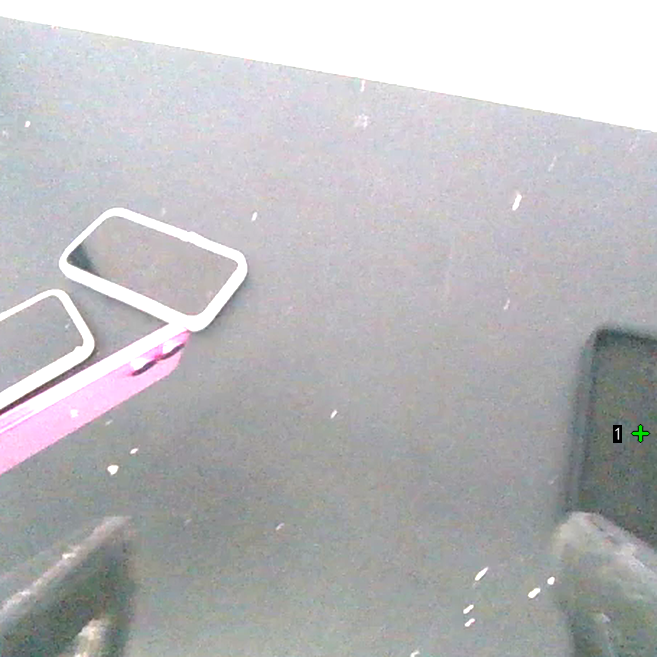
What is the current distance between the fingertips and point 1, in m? Approx. 0.334 metres.
